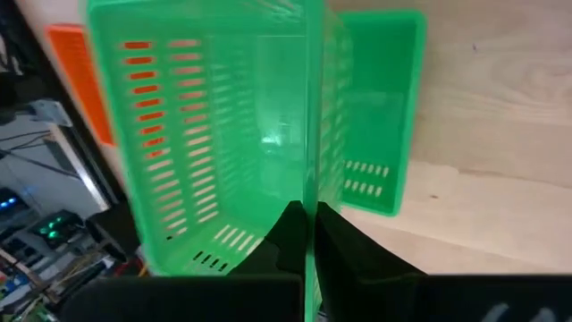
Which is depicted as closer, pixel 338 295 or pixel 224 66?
pixel 338 295

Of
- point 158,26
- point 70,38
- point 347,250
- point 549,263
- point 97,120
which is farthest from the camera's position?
point 97,120

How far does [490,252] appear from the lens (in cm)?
28.3

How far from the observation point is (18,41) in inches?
18.92

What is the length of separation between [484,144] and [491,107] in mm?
32

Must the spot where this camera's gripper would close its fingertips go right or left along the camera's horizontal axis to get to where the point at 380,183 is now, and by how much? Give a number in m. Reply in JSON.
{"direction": "right", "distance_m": 0.072}

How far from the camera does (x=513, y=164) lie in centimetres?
23.1

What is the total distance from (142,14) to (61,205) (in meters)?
4.919

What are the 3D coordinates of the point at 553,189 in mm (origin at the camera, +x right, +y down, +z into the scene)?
(209, 20, 226)

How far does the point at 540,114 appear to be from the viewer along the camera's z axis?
20.5 centimetres

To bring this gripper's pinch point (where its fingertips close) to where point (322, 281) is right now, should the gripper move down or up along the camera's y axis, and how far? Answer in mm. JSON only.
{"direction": "down", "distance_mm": 18}

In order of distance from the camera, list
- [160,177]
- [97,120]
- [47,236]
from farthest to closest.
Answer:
[47,236], [97,120], [160,177]

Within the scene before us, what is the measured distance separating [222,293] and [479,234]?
0.315 m

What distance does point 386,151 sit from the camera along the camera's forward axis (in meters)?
0.266

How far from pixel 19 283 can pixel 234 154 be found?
4.978m

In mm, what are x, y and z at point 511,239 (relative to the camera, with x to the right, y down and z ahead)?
(206, 70, 265)

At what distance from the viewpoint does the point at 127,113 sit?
0.526ft

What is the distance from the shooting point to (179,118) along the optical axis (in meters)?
0.190

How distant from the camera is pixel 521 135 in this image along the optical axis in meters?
0.217

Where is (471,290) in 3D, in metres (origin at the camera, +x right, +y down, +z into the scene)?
(0.023, 0.016, 0.035)

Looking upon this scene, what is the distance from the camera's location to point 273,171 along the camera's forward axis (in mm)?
211

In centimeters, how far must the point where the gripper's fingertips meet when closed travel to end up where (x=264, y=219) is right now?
12.0

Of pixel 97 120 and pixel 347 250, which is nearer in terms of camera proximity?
pixel 347 250

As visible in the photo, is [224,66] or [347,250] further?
[224,66]

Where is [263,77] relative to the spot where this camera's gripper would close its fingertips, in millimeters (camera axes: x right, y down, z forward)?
(-27, -76, 81)

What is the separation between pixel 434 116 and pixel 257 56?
0.155 m

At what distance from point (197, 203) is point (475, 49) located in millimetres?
229
